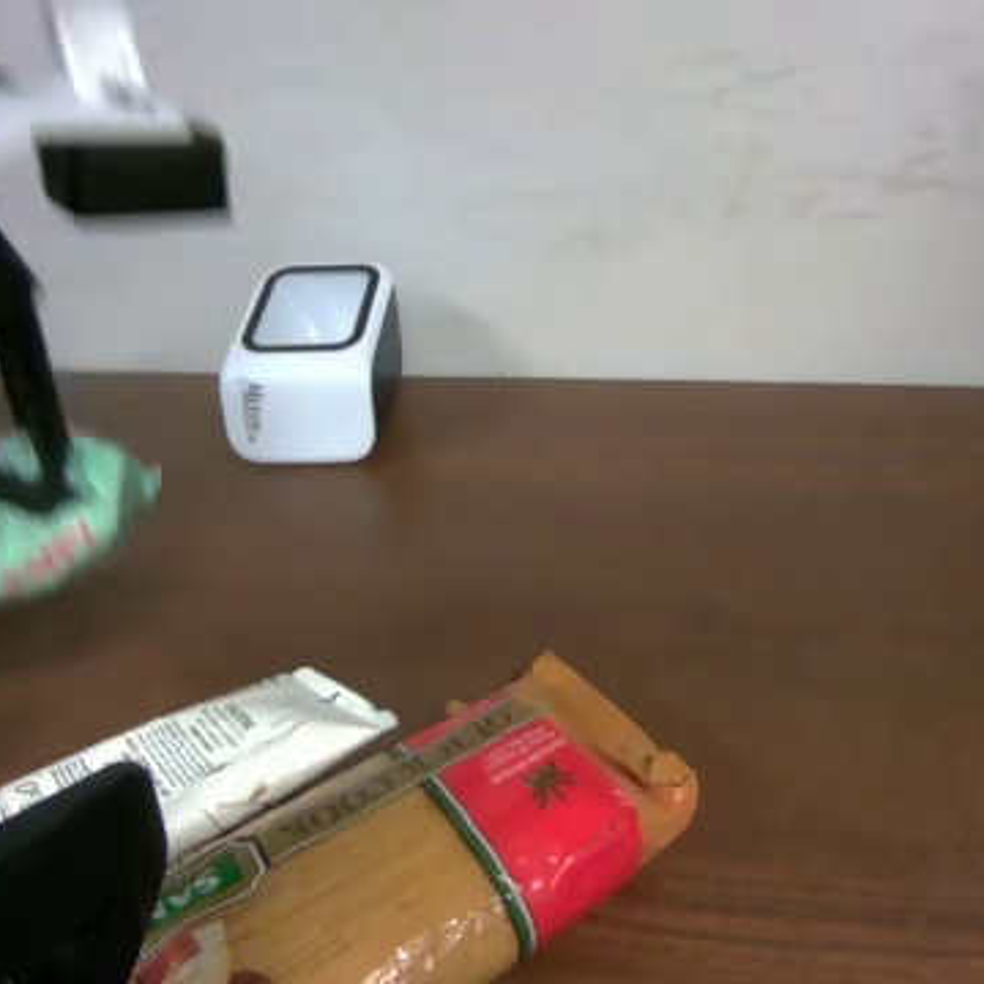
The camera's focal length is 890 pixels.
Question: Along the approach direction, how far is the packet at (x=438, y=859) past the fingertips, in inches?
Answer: 4.3

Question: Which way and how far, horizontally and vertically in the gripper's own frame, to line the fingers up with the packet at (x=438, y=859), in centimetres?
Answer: left: 4.3, down: 12.5

